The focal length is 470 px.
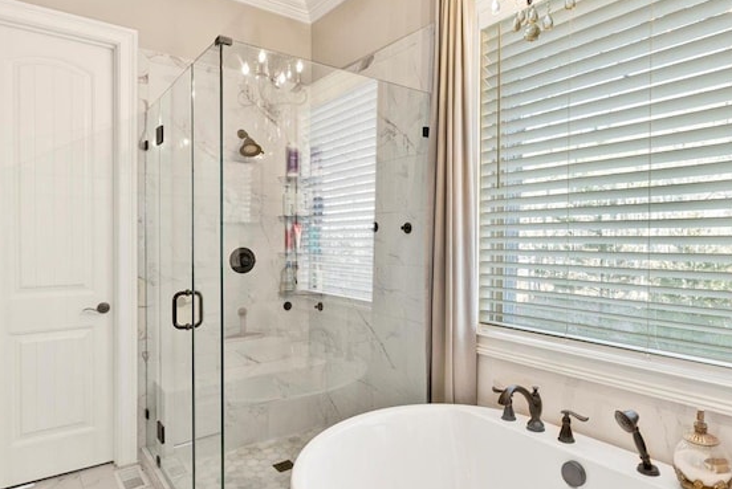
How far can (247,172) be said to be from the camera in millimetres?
1913

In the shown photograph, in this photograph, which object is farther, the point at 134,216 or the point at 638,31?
the point at 134,216

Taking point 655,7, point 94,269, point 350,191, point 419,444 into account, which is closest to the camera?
point 655,7

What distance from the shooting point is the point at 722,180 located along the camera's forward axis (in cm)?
133

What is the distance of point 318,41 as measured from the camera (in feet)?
10.6

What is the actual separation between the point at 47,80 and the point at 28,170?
1.55 feet

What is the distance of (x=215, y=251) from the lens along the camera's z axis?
1.82 metres

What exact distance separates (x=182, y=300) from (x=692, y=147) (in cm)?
204

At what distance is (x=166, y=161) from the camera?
2356 mm

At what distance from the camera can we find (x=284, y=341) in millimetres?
2174

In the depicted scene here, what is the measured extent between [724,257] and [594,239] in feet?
1.28

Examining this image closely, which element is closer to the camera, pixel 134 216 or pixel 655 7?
pixel 655 7

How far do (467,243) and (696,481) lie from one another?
1098 millimetres

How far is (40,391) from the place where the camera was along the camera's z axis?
248cm

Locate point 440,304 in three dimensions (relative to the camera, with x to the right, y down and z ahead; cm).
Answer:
(33, 26, 204)

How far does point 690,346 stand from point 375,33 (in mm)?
2195

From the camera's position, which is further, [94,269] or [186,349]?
[94,269]

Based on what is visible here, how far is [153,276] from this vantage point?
8.49 ft

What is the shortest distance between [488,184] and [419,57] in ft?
2.65

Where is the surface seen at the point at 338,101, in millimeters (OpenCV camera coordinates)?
(-123, -661, 2181)

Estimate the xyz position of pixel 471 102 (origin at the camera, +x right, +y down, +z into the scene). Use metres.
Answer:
(0.45, -0.61, 1.99)

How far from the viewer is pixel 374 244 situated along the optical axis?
2233 mm

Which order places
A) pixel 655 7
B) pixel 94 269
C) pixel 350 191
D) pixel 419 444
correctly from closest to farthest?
pixel 655 7 → pixel 419 444 → pixel 350 191 → pixel 94 269
